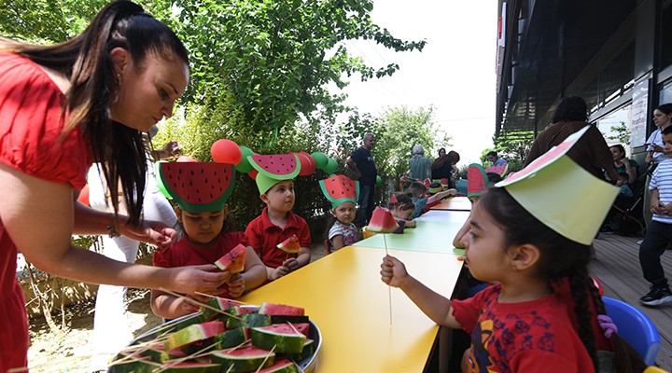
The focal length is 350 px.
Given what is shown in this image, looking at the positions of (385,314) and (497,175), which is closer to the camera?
(385,314)

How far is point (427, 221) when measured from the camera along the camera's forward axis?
461 centimetres

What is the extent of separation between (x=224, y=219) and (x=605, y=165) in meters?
4.25

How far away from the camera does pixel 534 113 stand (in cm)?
1842

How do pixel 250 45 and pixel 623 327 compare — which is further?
pixel 250 45

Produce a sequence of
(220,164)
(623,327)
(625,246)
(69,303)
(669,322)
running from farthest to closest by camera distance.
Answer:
(625,246), (69,303), (669,322), (220,164), (623,327)

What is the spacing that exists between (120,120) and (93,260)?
0.46 meters

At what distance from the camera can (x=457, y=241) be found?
279 cm

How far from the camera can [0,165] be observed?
33.3 inches

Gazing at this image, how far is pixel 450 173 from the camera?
10.2 metres

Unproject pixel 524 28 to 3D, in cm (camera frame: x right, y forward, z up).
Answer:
(394, 724, 331)

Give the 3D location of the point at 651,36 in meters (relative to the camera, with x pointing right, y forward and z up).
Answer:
(5.57, 6.10, 2.64)

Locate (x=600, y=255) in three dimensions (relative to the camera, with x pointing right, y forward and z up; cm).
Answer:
(434, 567, -114)

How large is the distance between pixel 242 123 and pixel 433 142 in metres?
37.2

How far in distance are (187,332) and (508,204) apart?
1.11m

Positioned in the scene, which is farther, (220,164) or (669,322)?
(669,322)

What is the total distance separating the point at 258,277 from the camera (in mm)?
2133

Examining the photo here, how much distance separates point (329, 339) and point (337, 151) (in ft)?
23.9

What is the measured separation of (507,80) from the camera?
11.1 m

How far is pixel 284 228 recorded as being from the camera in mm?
3213

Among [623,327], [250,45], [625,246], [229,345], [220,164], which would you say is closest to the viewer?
[229,345]

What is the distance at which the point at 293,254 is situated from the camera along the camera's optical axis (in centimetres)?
333

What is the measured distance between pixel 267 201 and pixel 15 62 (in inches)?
95.3
